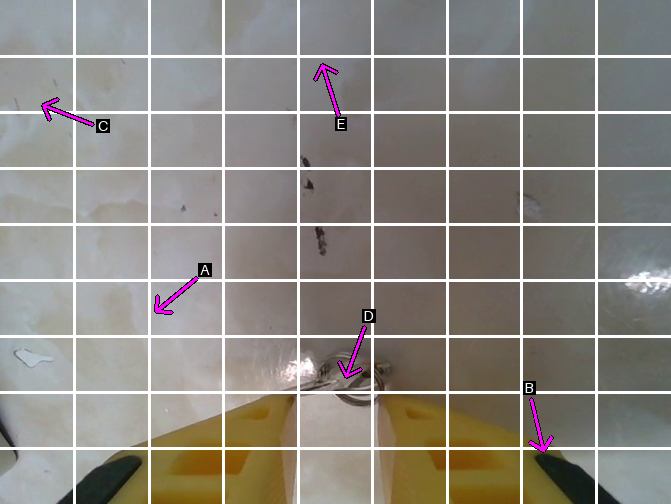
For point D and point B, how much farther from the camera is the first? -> 31 millimeters
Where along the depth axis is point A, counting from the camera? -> 108 millimeters
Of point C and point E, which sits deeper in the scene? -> point C
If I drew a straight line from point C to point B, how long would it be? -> 125 millimeters
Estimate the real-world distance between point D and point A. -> 53 millimeters
